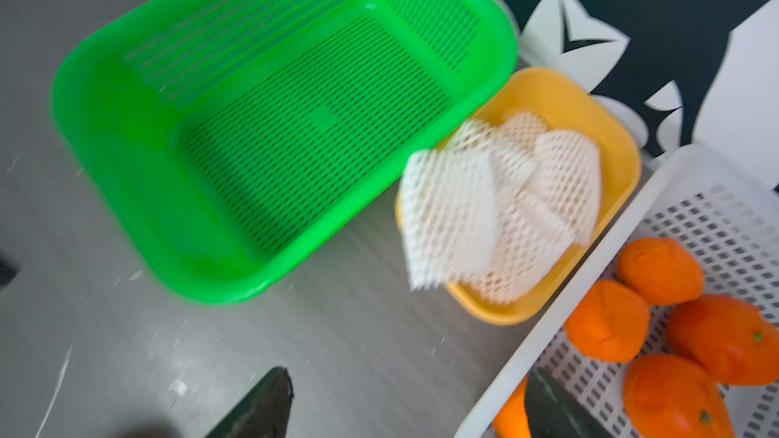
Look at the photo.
Query: my fingertips and the white basket at (503, 385), less than 0.09 meters apart?
Result: no
Query: Please estimate how far the yellow tub at (622, 152) lies ahead of the gripper tips along its pointing axis.
Result: 0.249 meters
Query: Determine the left-right offset of the yellow tub at (622, 152) from the fingertips.
Result: 0.216 meters to the right
